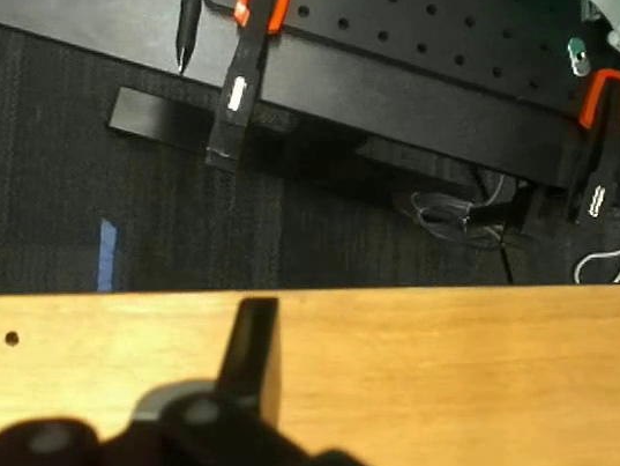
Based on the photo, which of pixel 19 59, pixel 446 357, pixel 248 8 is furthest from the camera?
pixel 19 59

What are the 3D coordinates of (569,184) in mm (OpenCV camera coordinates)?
(170, -32, 545)

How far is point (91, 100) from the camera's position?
5.016 feet

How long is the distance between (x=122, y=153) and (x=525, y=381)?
1.112 metres

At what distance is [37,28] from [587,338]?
0.406 meters

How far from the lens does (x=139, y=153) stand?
1537 mm

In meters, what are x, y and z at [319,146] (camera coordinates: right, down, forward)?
(0.017, -0.154, 1.501)

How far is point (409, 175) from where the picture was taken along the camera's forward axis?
4.866 feet

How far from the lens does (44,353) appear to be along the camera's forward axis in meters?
0.529

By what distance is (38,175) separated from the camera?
152.3 cm

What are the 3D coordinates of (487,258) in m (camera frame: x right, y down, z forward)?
(0.334, 0.047, 1.578)

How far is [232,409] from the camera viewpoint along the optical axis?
11.8cm

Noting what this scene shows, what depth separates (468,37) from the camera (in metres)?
0.536

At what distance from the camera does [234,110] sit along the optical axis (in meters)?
0.496

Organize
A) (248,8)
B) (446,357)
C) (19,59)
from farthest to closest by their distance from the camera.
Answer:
(19,59) → (446,357) → (248,8)

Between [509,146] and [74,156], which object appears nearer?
[509,146]

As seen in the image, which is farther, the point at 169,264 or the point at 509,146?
the point at 169,264

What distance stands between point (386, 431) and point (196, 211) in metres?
1.039

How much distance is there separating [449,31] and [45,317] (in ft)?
1.015

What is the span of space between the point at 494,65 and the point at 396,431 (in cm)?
24.6

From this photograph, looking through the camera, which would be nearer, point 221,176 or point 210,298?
point 210,298

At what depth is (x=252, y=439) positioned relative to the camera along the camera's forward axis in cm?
11.0

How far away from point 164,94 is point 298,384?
1.046 meters
